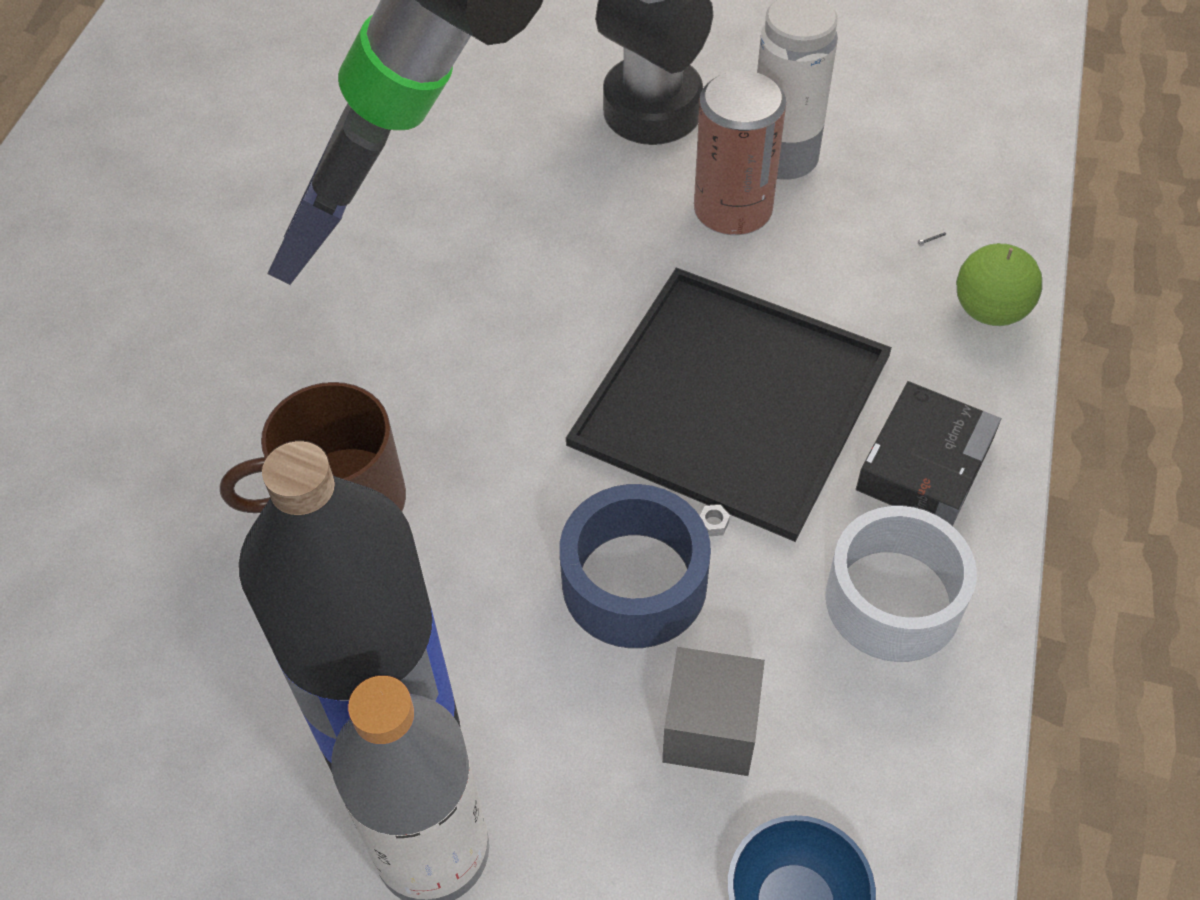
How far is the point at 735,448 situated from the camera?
3.246 ft

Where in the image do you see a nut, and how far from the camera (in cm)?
(718, 514), 95.5 cm

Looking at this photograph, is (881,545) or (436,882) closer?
(436,882)

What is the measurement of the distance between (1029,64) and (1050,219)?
0.637 ft

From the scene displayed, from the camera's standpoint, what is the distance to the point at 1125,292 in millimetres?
1883

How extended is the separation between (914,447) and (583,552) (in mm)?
246

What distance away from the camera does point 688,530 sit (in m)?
0.898

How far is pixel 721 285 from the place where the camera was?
3.508 ft

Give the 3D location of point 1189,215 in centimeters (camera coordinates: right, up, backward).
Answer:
(85.8, 34.1, -196.5)

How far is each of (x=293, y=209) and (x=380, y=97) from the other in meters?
0.405

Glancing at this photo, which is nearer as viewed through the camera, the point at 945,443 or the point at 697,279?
the point at 945,443

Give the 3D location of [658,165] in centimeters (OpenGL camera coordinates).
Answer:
(5.0, 24.5, -116.2)

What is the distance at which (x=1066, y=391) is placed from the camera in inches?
70.39

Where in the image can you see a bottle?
(411, 791)

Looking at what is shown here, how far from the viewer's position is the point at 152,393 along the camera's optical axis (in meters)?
1.031

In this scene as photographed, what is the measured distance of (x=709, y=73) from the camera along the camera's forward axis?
4.029 feet

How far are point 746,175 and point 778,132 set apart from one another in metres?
0.041

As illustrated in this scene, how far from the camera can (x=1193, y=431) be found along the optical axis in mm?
1748

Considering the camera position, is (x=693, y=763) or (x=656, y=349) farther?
(x=656, y=349)
